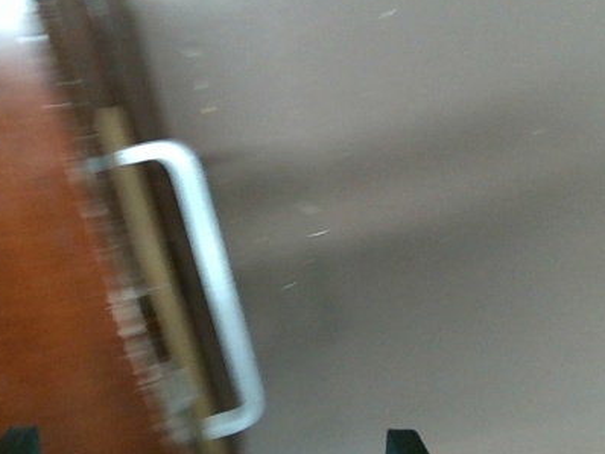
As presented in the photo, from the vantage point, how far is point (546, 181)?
1.529ft

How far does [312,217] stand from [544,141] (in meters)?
0.182

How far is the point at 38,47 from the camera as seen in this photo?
0.210 metres

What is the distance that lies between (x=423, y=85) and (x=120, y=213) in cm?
26.8

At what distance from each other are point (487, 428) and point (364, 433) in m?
0.108

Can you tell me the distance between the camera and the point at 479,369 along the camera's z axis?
20.04 inches

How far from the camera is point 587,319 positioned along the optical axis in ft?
1.655

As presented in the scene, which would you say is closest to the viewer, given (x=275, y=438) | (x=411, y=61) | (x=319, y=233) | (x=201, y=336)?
(x=201, y=336)

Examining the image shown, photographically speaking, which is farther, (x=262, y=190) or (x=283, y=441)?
(x=283, y=441)

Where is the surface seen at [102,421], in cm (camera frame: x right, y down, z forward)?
(-8.9, 8.7, 25.5)

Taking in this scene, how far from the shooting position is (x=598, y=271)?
19.37 inches

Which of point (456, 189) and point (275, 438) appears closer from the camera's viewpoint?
point (456, 189)

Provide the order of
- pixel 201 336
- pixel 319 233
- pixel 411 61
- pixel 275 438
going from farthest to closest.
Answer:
pixel 275 438 → pixel 319 233 → pixel 411 61 → pixel 201 336

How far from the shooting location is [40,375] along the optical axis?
9.68 inches

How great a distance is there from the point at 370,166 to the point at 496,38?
0.125m

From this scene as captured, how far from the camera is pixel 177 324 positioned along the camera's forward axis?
29.6 cm

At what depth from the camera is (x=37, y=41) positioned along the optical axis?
21.0 centimetres

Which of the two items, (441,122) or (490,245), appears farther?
(490,245)

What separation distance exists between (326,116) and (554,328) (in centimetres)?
26.1

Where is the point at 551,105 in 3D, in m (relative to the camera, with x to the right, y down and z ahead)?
(0.182, -0.089, 0.449)

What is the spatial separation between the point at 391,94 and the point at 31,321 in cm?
29.8

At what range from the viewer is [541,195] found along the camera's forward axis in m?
0.469

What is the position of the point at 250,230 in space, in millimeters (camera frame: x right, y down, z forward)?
(-41, 2, 454)
